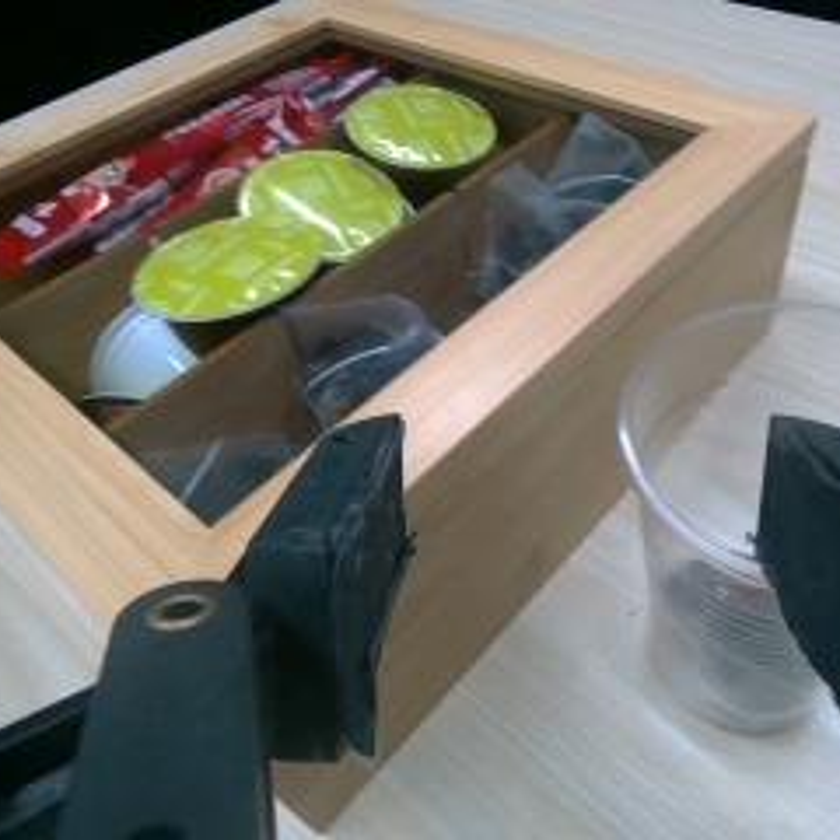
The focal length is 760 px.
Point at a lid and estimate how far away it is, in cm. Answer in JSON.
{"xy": [418, 127], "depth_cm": 26.8}
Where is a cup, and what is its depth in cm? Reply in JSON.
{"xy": [820, 362], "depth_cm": 16.9}
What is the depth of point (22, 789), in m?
0.06
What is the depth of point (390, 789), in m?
0.19
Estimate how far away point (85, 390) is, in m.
0.24
